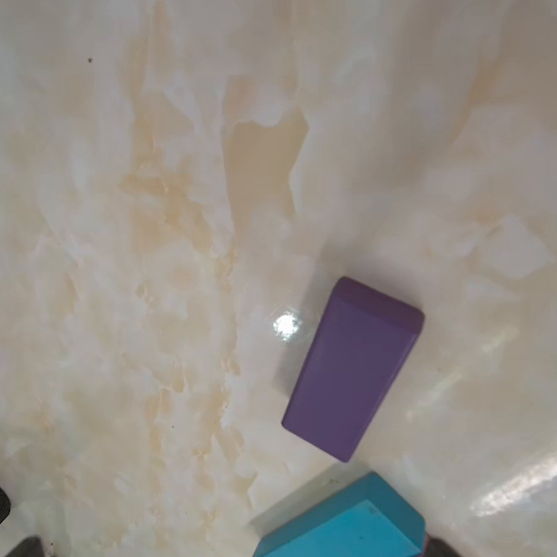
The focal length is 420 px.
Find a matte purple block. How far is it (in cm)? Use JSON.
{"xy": [371, 327], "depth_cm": 13.1}
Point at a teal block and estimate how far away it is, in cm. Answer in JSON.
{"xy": [362, 531], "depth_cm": 17.0}
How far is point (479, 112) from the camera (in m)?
0.11
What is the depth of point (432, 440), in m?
0.15
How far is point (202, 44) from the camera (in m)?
0.13
